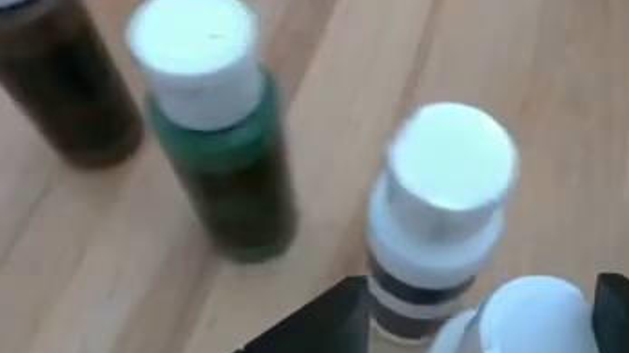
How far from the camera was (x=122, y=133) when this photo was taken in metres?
0.220

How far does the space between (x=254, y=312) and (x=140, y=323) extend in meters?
0.036

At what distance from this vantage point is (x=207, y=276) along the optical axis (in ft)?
0.676

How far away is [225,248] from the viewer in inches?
7.87

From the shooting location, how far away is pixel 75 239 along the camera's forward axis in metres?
0.216

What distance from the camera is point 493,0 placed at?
0.255 meters

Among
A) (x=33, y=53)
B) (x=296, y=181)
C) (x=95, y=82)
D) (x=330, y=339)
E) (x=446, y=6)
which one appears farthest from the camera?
(x=446, y=6)

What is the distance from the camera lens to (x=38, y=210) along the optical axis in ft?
0.729

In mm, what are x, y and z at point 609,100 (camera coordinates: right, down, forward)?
(121, -32, 227)

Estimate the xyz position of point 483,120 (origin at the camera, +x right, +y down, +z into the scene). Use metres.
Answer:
(0.033, -0.011, 0.111)

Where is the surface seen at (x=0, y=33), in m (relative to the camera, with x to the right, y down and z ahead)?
(-0.075, -0.035, 0.162)

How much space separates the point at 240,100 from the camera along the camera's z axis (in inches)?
5.38

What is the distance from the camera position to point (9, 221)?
0.726 feet

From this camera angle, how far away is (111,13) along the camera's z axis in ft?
0.863

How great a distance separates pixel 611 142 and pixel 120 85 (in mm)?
181

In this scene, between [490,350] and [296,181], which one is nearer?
[490,350]

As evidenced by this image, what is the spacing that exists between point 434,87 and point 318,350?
177mm

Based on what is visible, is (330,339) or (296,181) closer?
(330,339)

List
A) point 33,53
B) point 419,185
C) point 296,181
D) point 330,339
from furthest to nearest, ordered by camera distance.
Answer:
point 296,181, point 33,53, point 419,185, point 330,339

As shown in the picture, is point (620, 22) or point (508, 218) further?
point (620, 22)

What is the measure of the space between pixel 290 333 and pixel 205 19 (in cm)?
7.6

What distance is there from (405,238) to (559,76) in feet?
0.488

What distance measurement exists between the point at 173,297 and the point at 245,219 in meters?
0.048
